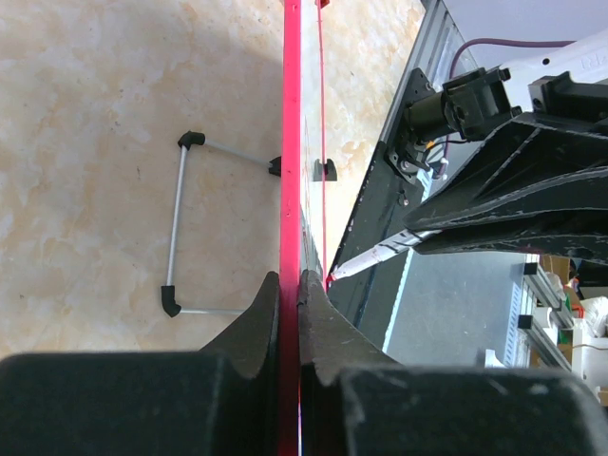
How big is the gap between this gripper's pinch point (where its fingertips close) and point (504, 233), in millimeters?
116

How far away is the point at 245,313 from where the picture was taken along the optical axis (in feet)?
0.328

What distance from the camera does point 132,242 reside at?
1.018 feet

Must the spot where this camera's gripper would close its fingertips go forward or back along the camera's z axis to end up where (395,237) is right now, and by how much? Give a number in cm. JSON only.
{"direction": "forward", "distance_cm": 7.6}

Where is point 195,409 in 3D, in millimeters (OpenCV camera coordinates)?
(-8, 14, 31)

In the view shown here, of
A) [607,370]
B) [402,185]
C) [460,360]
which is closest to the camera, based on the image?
[402,185]

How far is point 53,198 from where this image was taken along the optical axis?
0.276 m

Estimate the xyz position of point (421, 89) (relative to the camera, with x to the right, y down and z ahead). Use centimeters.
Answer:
(18.5, -21.9, 65.4)

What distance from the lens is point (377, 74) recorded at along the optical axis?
1.933 ft

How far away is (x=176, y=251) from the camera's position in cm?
33.5

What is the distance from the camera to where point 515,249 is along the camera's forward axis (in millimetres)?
203

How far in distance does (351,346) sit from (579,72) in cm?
50.7

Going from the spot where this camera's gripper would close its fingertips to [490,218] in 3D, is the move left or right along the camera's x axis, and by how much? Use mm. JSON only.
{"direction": "right", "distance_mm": 93}

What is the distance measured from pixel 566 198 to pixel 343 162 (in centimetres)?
34.5

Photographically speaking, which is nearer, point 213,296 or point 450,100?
point 213,296

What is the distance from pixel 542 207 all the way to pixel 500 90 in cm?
37.5

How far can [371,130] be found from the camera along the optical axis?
0.562 m

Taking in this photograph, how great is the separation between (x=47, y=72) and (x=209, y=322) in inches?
8.91

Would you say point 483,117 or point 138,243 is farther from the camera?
point 483,117

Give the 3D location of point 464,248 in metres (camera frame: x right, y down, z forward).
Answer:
(0.082, 0.010, 0.213)

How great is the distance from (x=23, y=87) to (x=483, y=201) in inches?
11.76

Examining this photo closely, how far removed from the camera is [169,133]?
345 mm

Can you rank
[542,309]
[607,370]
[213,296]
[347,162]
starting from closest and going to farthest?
[213,296] < [347,162] < [542,309] < [607,370]

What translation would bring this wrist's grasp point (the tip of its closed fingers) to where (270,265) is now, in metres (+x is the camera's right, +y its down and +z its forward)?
(-0.029, 0.018, 0.256)

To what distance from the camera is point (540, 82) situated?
20.8 centimetres

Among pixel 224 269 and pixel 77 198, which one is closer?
pixel 77 198

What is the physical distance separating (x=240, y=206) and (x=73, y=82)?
16.8 centimetres
